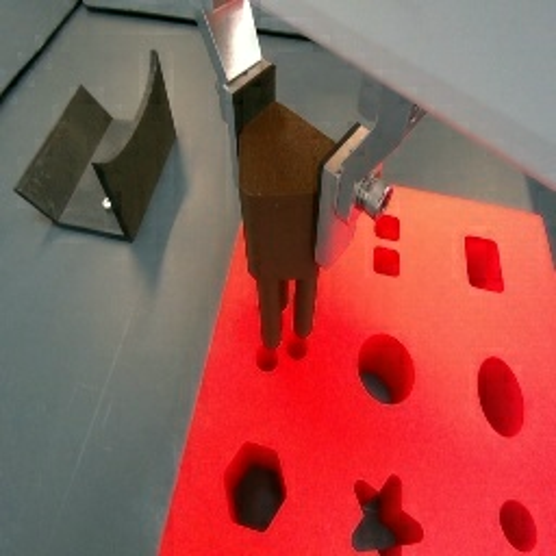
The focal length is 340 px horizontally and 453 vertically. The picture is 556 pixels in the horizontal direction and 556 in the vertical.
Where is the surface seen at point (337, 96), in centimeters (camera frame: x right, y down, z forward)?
(7.9, -16.3, 40.6)

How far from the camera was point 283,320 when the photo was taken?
0.23 m

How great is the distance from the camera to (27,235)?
1.071ft

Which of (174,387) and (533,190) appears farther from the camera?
(533,190)

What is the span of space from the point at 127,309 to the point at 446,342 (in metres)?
0.25

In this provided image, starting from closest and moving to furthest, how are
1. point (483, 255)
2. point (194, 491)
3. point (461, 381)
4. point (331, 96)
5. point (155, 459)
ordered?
point (194, 491) < point (461, 381) < point (155, 459) < point (483, 255) < point (331, 96)

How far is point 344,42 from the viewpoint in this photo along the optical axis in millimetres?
77

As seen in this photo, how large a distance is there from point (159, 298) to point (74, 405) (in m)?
0.09

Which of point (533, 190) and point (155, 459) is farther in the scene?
point (533, 190)

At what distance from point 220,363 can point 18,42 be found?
470mm

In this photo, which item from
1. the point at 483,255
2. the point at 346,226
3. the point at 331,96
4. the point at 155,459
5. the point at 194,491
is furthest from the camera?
the point at 331,96

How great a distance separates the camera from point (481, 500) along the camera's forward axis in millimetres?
180

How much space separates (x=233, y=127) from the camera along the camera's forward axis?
13.7 cm

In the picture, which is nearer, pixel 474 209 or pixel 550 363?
pixel 550 363

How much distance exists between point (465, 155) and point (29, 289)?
1.452 feet

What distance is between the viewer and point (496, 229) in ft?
0.84

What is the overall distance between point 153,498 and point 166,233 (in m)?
0.17

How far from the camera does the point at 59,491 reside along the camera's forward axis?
23.2 centimetres

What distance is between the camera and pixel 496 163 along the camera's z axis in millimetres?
355

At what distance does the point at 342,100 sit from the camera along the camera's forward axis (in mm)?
402

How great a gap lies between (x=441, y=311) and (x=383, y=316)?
40 millimetres

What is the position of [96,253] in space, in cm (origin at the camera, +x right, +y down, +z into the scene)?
(-16.4, -1.7, 31.6)

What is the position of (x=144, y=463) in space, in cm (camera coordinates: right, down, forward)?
(-9.0, 9.9, 23.9)
